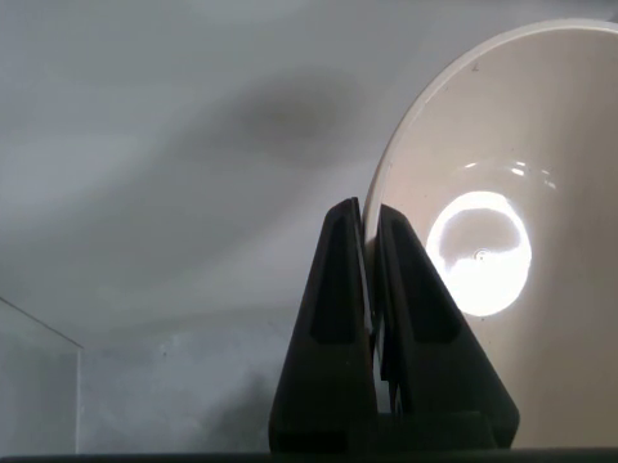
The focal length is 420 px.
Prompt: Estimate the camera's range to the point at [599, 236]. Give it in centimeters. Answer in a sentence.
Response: In camera coordinates, the point at [599, 236] has a depth of 16.2 centimetres.

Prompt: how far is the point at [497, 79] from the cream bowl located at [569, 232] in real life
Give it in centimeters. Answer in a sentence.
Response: From the cream bowl located at [569, 232] to the point at [497, 79] it is 7.7 centimetres.

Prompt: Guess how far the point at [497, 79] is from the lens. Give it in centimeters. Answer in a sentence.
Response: The point at [497, 79] appears at a camera distance of 13.1 centimetres.

